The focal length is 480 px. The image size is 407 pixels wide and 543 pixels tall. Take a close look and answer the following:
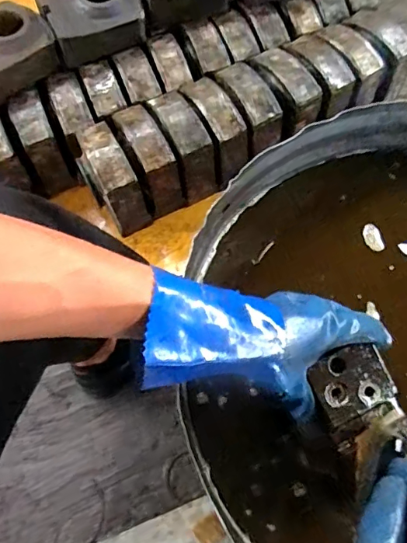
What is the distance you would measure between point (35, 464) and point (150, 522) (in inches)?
8.81

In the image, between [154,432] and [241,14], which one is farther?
[241,14]

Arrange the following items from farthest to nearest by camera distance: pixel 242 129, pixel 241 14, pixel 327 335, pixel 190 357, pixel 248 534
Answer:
1. pixel 241 14
2. pixel 242 129
3. pixel 248 534
4. pixel 327 335
5. pixel 190 357

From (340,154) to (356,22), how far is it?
574 mm

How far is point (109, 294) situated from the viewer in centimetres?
36.4

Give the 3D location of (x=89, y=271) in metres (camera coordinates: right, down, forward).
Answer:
(-0.084, 0.000, 0.362)

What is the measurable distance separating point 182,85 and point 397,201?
0.539m

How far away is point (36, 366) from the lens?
46.3 centimetres

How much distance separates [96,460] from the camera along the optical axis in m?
0.820

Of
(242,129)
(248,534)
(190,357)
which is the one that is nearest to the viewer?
(190,357)

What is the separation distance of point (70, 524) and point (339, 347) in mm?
582

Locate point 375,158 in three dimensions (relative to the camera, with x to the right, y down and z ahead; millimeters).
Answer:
(239, -156, 662)

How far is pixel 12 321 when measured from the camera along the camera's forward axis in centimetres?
34.2

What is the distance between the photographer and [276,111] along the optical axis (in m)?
0.932

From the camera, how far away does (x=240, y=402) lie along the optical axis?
1.749 ft

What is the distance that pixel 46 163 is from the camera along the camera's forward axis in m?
1.016

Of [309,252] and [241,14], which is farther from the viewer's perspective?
[241,14]

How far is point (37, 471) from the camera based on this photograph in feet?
2.718

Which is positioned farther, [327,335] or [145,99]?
[145,99]

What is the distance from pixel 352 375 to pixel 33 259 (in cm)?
29.6

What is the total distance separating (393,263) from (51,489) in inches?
25.68

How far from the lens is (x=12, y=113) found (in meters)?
0.964

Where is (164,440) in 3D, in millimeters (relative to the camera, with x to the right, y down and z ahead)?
(-66, 288, 820)
